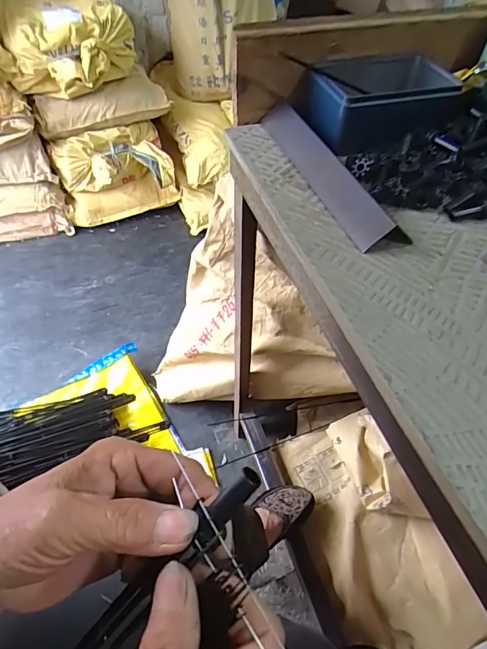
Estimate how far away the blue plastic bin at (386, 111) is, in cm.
48.2
